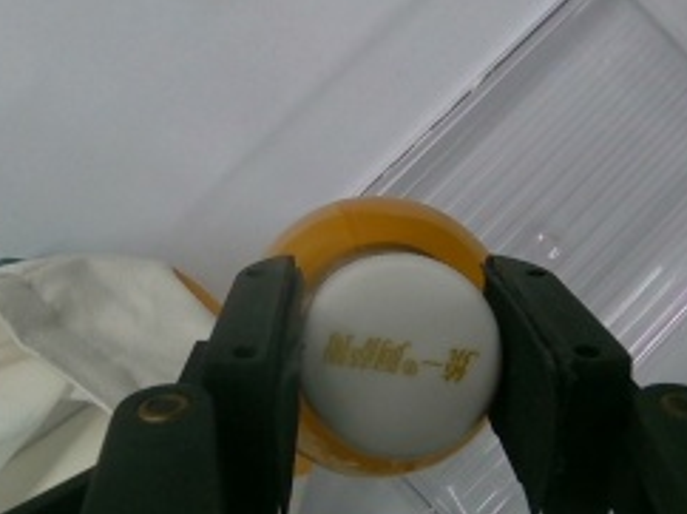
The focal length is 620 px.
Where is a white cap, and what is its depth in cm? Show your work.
Pixel: (401, 336)
Endpoints: (400, 254), (400, 458)
Apparent size = 458 - 254 = 204 px
Real size ≈ 3.1 cm
Distance = focal length * real size / apparent size = 620 * 3.1 / 204 = 9.4 cm
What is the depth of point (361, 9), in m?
0.296
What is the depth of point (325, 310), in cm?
9.2
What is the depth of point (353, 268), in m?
0.093
